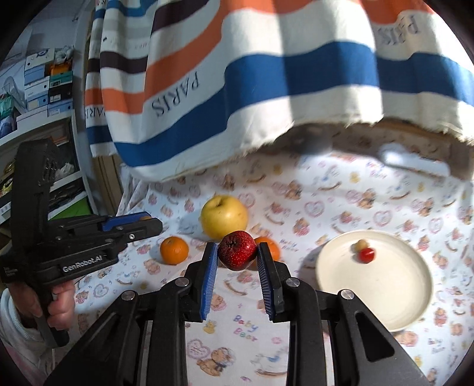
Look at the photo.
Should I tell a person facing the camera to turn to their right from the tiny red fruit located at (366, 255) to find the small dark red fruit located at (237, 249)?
yes

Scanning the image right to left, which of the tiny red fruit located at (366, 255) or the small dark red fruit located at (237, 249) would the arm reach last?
the small dark red fruit

